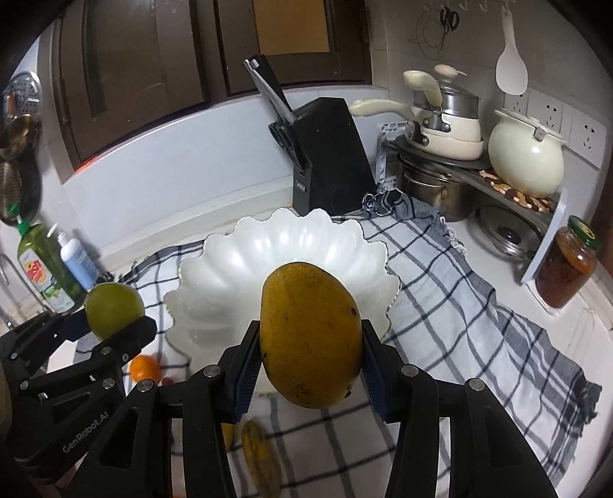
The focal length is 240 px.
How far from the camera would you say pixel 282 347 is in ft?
0.30

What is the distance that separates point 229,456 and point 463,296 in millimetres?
356

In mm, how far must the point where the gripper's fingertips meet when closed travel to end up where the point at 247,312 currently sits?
212

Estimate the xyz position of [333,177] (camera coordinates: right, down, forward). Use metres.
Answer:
(0.042, -0.156, 0.407)

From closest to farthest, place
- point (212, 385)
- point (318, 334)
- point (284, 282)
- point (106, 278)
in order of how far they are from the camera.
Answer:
point (212, 385), point (318, 334), point (284, 282), point (106, 278)

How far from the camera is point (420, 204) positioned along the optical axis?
41.4 cm

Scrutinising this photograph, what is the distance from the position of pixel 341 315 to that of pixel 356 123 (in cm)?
45.4

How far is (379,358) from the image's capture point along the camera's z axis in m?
0.08

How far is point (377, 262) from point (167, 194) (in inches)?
16.80

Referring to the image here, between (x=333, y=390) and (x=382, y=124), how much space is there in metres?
0.51

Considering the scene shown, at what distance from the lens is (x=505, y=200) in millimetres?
262

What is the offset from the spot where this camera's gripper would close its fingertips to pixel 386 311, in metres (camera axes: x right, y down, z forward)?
(0.078, 0.012, 0.102)

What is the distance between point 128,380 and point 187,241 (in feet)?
1.04

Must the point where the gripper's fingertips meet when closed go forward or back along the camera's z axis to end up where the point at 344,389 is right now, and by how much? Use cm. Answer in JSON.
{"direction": "back", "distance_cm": 3.9}

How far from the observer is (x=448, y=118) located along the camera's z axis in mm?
313

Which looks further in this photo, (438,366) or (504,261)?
(504,261)

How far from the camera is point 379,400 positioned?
2.72 inches

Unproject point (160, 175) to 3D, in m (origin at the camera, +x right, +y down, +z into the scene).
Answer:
(-0.300, -0.177, 0.383)

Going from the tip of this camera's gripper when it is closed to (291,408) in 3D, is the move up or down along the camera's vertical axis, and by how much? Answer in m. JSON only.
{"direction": "down", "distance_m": 0.119}

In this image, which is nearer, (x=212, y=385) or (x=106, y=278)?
(x=212, y=385)

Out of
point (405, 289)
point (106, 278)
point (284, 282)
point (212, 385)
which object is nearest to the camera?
point (212, 385)

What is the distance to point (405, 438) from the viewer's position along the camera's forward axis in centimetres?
4.5

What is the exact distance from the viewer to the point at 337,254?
13.62 inches

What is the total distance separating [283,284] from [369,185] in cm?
40.2

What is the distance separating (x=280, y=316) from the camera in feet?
0.32

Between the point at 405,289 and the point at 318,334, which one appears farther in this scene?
the point at 405,289

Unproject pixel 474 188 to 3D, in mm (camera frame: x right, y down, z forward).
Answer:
(338, -154, 383)
